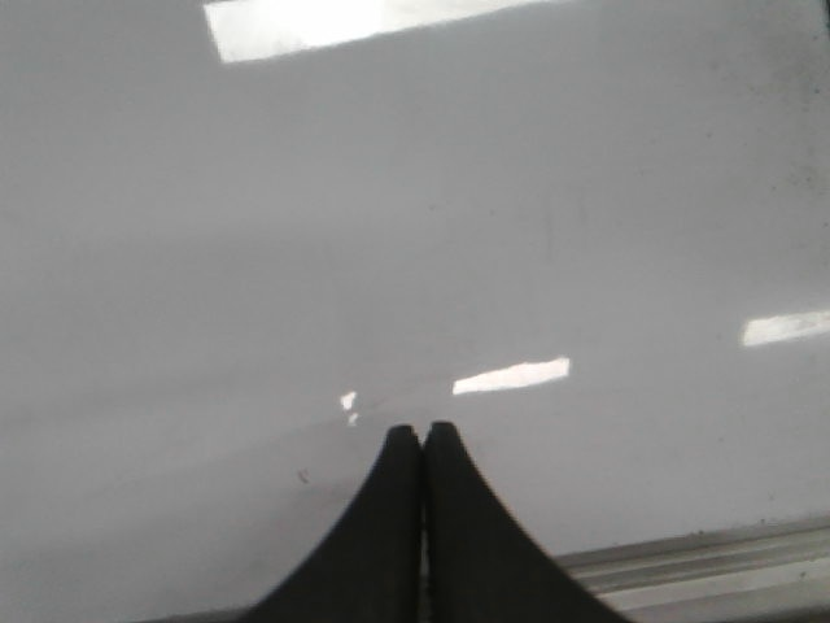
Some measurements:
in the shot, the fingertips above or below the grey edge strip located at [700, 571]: above
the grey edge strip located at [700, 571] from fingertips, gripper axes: right: 0.06 metres; down: 0.04 metres; forward: 0.01 metres
